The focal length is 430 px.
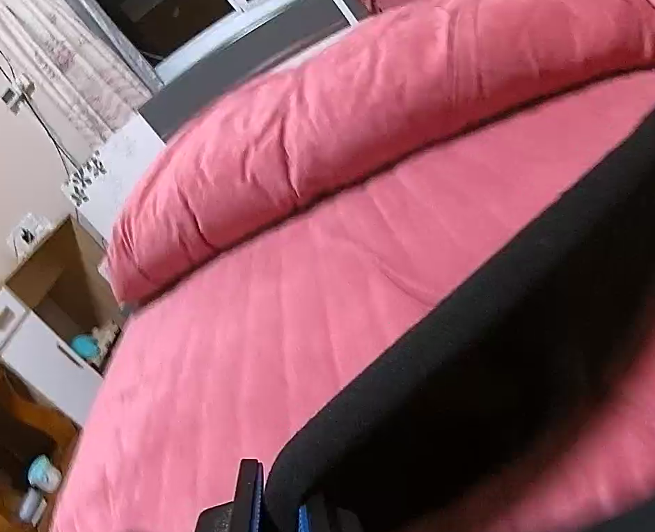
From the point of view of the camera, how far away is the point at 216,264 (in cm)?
71.2

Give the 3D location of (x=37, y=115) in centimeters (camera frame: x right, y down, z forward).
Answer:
(-137.0, -83.8, 168.2)

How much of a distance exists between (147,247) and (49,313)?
168.3 cm

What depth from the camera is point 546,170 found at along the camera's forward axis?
41.7cm

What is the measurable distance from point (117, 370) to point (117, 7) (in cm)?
187.6

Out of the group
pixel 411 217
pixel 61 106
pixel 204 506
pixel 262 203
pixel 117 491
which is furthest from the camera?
pixel 61 106

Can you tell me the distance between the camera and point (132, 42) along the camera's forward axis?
1.72m

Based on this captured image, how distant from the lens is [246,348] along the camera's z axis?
17.47 inches

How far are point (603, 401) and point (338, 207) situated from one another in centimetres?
46.1

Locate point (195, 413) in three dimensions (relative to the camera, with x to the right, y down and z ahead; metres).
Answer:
(-0.133, 0.147, 0.401)

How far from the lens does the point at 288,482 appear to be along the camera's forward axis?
0.09 metres

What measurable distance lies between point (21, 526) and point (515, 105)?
61.90 inches

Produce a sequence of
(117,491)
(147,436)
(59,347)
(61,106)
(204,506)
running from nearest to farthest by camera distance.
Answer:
(204,506) → (117,491) → (147,436) → (59,347) → (61,106)

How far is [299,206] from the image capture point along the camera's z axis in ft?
2.17

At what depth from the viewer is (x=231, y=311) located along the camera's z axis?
0.53m

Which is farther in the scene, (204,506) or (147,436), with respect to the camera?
(147,436)

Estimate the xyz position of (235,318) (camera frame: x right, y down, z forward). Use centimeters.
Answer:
(-11.2, 6.3, 51.2)

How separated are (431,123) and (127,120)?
5.147 ft

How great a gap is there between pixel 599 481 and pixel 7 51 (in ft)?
7.76

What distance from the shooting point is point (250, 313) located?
50.0 centimetres

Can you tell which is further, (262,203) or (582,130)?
(262,203)

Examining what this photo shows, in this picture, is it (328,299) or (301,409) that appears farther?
(328,299)

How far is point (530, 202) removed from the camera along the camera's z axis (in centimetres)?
38.6
